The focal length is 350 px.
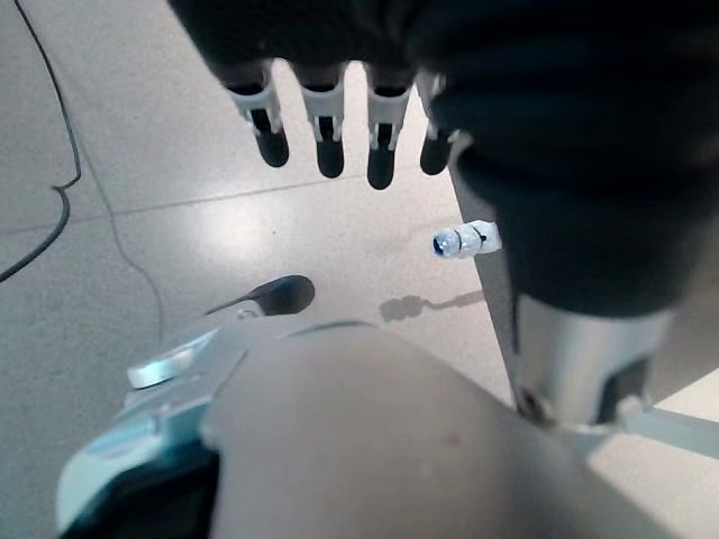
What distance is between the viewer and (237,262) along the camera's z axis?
61.3 cm

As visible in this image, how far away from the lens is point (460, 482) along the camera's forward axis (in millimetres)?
114

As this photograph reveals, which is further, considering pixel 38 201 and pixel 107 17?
pixel 107 17

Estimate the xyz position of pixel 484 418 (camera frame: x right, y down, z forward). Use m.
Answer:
(0.049, 0.053, 0.144)

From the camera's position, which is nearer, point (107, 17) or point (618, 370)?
point (618, 370)

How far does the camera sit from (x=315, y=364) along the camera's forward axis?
18.6cm

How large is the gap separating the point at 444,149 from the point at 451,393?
5.15 inches

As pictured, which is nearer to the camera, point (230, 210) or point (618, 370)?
point (618, 370)

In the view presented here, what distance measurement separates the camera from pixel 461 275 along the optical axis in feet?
2.353

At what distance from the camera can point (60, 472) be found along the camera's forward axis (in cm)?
50.4

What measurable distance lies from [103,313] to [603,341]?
2.174 ft

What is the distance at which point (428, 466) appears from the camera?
119 mm

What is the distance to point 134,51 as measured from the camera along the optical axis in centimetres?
60.9

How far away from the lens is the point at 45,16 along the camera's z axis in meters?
0.576

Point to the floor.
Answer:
(135, 157)

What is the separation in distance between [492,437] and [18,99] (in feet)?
2.695

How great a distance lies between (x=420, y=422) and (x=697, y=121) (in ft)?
0.397

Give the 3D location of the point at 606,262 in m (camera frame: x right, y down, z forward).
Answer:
(0.046, -0.005, 0.068)
